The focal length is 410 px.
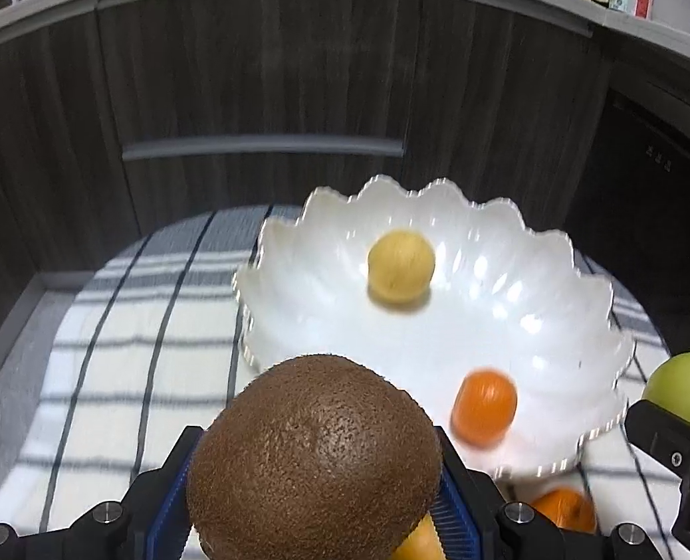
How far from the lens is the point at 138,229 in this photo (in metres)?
0.875

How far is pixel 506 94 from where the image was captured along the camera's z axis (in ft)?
2.323

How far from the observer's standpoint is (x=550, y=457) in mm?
190

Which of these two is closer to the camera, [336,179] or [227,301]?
[227,301]

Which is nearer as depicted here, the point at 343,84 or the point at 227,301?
the point at 227,301

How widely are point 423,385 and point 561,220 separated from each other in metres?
0.791

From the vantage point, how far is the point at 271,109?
72.8 centimetres

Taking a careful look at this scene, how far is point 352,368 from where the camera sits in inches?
3.70

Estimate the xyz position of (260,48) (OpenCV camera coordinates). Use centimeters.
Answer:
(-14.3, -42.6, 64.7)

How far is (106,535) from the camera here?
0.181 ft

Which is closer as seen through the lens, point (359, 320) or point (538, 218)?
point (359, 320)

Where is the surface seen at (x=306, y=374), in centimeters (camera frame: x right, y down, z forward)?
(-0.9, 2.1, 9.0)

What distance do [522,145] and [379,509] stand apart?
869 millimetres

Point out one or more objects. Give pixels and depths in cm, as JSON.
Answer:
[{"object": "yellow lemon", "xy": [401, 274], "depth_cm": 30.5}, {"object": "white scalloped bowl", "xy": [311, 283], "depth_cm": 32.7}, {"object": "cloth", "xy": [118, 409], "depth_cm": 24.3}, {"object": "orange", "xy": [484, 414], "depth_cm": 22.0}, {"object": "brown kiwi", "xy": [314, 475], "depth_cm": 7.1}]

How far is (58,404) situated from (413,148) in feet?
2.444

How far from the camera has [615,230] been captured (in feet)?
2.195

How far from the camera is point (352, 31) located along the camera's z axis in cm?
63.5

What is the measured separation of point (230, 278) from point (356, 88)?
1.703 feet
